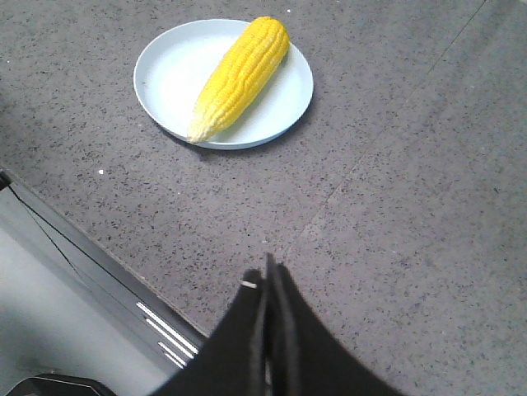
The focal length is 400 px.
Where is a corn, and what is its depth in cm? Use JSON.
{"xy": [253, 58], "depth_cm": 40.6}
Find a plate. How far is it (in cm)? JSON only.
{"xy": [174, 66], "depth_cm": 45.0}
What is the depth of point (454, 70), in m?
0.495
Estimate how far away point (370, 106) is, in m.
0.447
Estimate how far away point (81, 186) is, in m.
0.358
